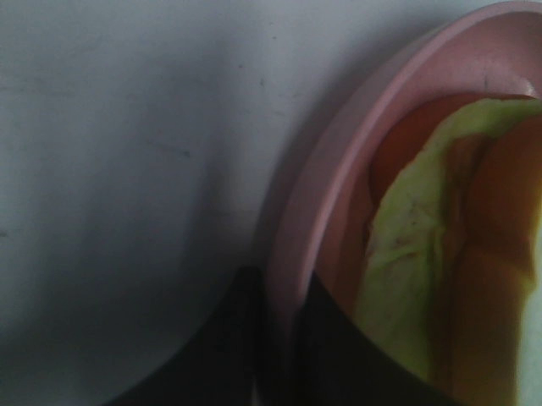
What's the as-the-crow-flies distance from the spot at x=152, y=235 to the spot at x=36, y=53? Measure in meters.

0.050 metres.

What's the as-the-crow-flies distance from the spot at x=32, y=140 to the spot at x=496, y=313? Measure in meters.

0.122 metres.

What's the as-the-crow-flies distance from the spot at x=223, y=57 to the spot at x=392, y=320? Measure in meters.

0.090 metres.

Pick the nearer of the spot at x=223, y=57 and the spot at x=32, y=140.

The spot at x=32, y=140.

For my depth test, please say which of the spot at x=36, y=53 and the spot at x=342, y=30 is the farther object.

The spot at x=342, y=30.

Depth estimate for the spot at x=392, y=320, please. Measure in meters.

0.126 metres.

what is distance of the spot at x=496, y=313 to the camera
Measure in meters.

0.113 metres.

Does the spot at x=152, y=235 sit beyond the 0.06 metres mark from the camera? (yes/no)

Yes.

